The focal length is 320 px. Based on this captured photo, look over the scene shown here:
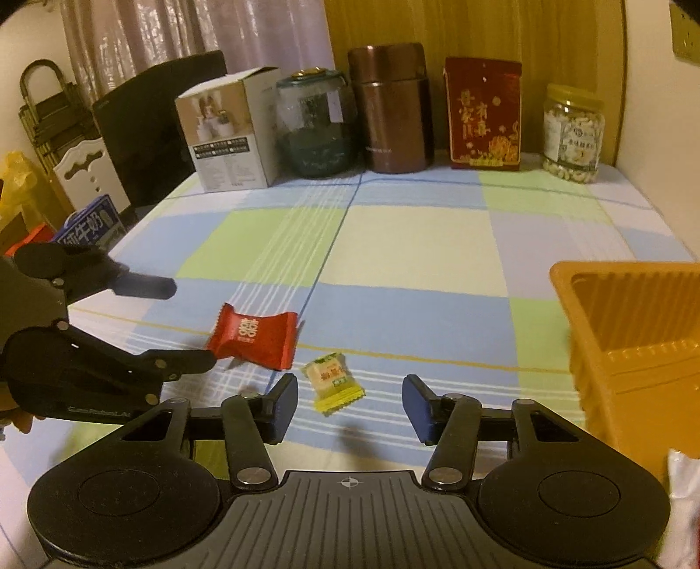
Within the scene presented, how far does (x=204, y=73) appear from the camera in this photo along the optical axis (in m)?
0.655

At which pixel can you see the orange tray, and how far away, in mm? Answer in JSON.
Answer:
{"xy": [621, 315], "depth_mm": 170}

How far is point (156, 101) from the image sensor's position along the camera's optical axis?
1.884ft

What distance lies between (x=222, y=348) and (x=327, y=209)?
0.774 feet

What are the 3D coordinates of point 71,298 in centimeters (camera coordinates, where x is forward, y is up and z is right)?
(15.2, 0.3, -17.1)

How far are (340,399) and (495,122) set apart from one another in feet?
1.323

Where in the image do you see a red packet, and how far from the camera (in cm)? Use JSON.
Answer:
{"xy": [484, 114], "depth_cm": 36.0}

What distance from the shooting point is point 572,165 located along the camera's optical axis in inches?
14.16

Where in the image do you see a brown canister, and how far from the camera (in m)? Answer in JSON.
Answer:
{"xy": [394, 110], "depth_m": 0.386}

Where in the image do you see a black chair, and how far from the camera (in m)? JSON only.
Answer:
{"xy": [153, 127], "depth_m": 0.625}

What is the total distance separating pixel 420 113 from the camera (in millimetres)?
392

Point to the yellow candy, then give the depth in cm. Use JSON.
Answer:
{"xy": [333, 383], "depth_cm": 20.9}

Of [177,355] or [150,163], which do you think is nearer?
[177,355]

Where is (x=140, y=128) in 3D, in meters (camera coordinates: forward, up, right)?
(0.633, 0.452, -0.527)

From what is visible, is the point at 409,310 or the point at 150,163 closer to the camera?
the point at 409,310

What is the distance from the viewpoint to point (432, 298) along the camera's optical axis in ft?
0.861

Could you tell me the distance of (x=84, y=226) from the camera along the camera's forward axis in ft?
2.171

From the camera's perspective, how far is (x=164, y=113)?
0.593 m

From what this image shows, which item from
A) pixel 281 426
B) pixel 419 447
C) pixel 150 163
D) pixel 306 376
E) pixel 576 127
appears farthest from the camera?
pixel 150 163

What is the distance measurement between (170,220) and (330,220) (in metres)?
0.280

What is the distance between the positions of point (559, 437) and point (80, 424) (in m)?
0.339

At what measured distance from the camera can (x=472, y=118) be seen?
1.212ft

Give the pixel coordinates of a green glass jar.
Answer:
(315, 123)
